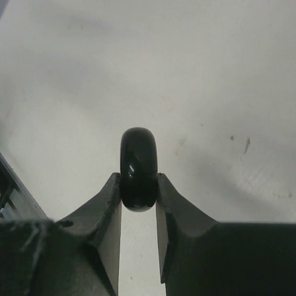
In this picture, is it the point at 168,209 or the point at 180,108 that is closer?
the point at 168,209

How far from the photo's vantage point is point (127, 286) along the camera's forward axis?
27.1 cm

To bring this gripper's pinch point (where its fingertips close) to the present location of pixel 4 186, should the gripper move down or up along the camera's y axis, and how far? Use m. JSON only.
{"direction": "down", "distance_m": 0.049}

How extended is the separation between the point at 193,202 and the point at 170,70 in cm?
15.8

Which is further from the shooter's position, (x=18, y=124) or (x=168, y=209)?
(x=18, y=124)

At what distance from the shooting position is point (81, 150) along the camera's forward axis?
342 millimetres

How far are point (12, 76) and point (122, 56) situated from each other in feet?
0.894

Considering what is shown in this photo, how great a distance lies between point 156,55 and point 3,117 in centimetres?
33.7

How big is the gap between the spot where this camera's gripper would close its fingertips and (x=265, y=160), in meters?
0.135

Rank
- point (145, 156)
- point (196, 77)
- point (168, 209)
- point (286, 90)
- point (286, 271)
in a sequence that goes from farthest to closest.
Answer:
point (196, 77) > point (286, 90) > point (145, 156) > point (168, 209) > point (286, 271)

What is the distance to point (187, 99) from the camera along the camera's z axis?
0.273 meters

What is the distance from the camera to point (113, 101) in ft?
1.073

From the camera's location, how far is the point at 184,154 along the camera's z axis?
263 millimetres

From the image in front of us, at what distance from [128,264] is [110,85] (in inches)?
9.11

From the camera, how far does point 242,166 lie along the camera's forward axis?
0.232 meters

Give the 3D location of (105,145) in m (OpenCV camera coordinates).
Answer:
(-0.057, -0.003, 0.321)

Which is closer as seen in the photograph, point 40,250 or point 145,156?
point 40,250

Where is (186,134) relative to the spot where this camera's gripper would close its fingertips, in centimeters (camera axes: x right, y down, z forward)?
(4.7, -3.4, 11.7)

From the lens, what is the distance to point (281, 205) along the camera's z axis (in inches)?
8.31

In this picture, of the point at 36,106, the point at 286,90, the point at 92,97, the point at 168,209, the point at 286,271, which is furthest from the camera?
the point at 36,106

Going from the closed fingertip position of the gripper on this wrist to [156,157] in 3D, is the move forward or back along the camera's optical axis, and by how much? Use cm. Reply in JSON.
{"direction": "back", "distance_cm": 1.8}

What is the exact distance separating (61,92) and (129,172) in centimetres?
31.0

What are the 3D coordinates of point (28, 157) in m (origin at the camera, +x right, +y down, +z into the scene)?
(-0.203, 0.015, 0.402)

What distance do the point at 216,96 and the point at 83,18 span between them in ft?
0.887

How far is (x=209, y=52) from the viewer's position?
0.882 ft

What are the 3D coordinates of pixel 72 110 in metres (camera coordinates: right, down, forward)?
(-0.116, -0.058, 0.365)

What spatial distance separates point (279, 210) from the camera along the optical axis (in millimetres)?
211
